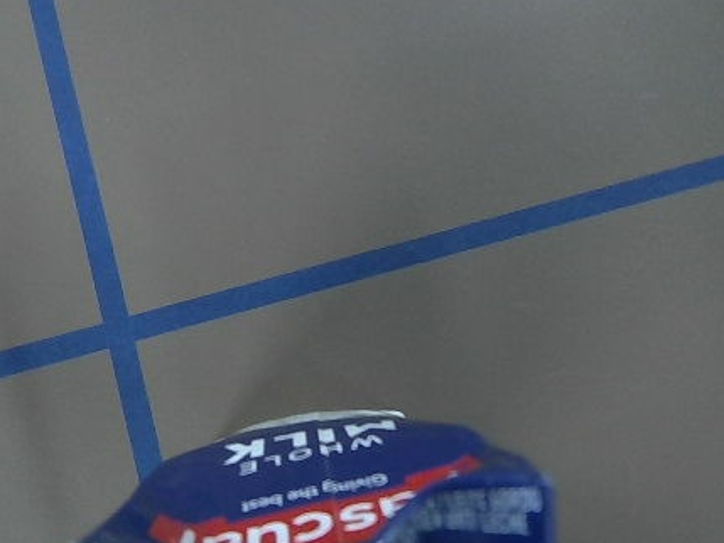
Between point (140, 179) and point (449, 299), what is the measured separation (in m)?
0.130

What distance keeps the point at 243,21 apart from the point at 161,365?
14.3cm

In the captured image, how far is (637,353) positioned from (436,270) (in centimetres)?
8.3

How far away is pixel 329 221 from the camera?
308mm

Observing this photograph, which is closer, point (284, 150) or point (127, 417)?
point (127, 417)

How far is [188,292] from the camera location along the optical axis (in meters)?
0.299

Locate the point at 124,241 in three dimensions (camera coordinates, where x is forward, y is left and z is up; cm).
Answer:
(30.1, 9.2, 1.1)

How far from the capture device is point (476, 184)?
315 mm

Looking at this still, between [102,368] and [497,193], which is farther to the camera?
[497,193]

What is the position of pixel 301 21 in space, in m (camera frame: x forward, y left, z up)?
(0.320, 0.025, 0.103)

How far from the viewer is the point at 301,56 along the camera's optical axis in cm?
31.8

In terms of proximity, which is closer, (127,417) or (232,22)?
(127,417)

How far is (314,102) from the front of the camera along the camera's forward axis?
31.5 cm

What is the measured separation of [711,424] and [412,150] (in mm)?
155

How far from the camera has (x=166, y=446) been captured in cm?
29.0

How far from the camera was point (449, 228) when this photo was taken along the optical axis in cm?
31.1

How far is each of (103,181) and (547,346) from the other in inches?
7.26

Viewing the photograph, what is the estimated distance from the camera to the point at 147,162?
30.6 centimetres

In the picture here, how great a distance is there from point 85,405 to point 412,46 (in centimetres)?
19.2

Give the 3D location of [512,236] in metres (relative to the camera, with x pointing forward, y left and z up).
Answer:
(0.313, -0.059, 0.014)

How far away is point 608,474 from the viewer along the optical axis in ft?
0.987
